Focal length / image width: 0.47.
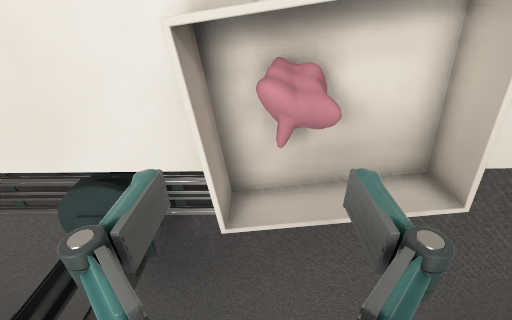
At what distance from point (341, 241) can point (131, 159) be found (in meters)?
1.407

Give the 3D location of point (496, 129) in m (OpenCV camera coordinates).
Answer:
(0.249, -0.032, 0.259)

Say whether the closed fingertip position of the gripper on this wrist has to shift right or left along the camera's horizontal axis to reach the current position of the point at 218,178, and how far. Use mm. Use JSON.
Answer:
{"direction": "left", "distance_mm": 49}

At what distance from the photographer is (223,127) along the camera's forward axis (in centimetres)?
35.3

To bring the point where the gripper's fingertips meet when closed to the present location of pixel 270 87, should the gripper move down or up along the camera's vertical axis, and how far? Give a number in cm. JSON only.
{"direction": "up", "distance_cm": 9.1}

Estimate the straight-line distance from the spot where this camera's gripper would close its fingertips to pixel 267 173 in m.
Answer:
0.257

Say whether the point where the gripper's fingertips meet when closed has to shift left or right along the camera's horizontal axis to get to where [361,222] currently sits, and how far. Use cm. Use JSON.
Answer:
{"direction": "right", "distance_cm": 4.8}

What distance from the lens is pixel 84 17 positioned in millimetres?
291

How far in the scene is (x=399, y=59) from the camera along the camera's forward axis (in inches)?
11.99

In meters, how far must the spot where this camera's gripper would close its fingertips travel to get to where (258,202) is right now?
0.246

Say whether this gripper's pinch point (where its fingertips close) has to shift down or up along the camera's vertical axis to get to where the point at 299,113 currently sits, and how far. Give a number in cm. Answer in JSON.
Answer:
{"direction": "up", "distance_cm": 6.6}

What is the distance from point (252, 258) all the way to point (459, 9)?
5.103 feet

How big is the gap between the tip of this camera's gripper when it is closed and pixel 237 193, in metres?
0.272

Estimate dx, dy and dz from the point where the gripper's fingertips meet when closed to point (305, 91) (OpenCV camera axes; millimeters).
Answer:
(53, -88, 135)

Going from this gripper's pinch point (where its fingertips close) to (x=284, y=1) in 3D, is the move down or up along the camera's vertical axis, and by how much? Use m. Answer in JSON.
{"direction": "up", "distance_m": 0.144}

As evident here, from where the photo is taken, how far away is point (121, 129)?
0.363 metres

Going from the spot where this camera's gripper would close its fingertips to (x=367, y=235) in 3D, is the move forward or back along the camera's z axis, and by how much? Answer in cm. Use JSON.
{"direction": "back", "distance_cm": 2.8}

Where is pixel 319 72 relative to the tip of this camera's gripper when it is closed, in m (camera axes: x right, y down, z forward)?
(0.071, -0.112, 0.143)

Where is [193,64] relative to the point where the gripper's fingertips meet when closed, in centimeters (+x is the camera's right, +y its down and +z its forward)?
(-6.8, -11.8, 13.7)

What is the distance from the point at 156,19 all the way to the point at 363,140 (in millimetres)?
310
